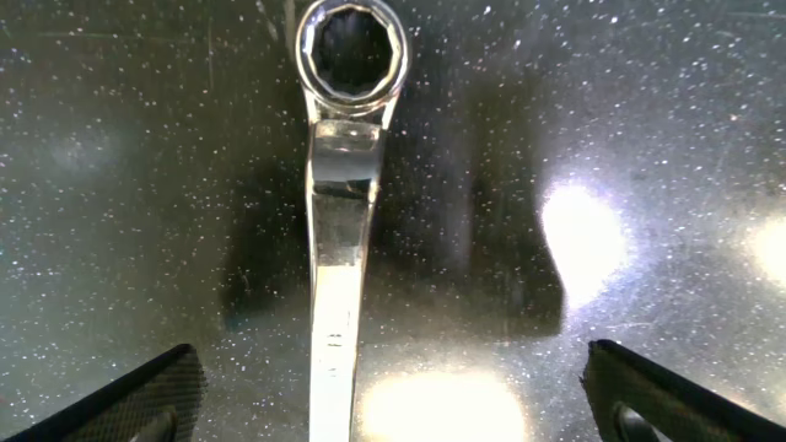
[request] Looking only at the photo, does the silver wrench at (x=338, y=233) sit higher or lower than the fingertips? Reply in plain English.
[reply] In the photo, the silver wrench at (x=338, y=233) appears higher than the fingertips.
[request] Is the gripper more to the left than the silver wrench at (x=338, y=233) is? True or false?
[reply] False.
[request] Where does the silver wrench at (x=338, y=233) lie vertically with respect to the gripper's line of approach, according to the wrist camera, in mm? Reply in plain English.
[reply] Relative to where the jaws point in the wrist view, the silver wrench at (x=338, y=233) is 33 millimetres up.
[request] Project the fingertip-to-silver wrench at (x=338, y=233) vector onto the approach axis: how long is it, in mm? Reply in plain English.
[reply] The forward distance from the fingertips along the tool axis to the silver wrench at (x=338, y=233) is 7 millimetres.
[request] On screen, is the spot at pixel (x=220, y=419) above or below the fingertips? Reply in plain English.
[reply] In the picture, the spot at pixel (x=220, y=419) is below the fingertips.
